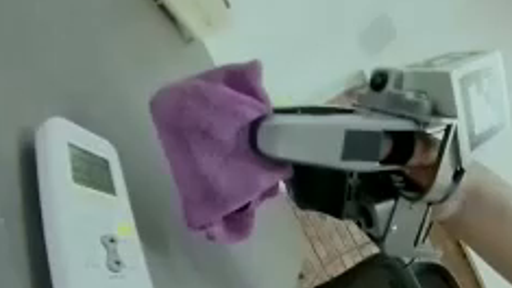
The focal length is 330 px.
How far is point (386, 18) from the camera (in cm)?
164.3
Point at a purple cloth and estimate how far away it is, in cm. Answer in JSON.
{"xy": [203, 118], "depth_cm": 18.2}
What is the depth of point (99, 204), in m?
0.145
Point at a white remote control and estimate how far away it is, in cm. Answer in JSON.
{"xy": [101, 280], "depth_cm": 12.2}
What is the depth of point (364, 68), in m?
1.911
